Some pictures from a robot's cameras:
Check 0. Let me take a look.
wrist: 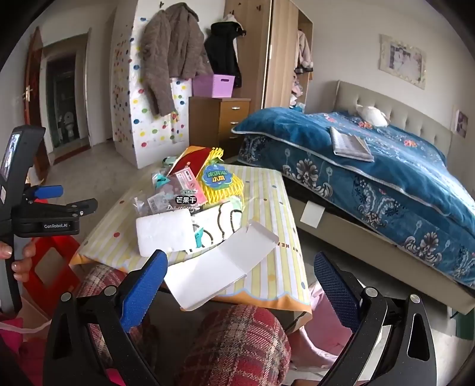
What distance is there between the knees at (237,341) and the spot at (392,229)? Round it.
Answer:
around 26 inches
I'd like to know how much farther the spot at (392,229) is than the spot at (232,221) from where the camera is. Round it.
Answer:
around 5 inches
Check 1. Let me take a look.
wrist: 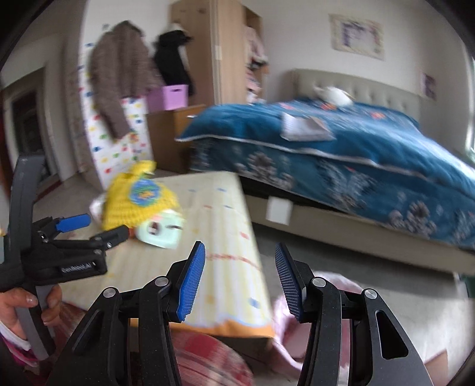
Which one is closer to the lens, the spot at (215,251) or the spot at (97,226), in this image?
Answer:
the spot at (215,251)
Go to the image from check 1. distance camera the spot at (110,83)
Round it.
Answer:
around 37 inches
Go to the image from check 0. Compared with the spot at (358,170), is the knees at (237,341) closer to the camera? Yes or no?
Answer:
yes
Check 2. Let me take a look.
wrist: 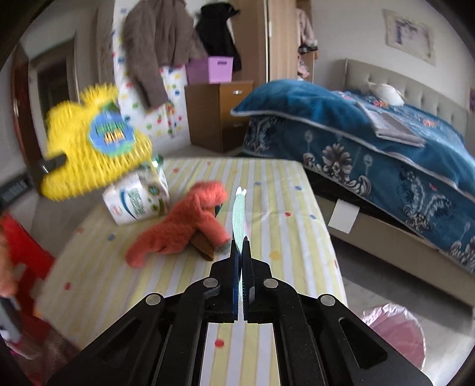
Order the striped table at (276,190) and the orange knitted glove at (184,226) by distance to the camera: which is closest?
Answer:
the orange knitted glove
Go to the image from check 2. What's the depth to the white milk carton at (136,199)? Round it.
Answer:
around 10 inches
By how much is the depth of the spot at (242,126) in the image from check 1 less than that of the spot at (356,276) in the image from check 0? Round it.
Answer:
6 inches
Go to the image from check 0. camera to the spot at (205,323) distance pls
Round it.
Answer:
around 9 inches
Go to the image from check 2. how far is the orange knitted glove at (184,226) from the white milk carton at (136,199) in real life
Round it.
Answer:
around 4 inches
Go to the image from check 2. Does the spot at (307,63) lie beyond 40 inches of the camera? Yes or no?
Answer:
yes
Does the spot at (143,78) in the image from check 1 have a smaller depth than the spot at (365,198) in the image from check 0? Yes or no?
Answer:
no
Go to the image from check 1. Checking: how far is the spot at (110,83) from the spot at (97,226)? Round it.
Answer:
around 51 inches
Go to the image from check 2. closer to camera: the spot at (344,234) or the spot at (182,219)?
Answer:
the spot at (182,219)
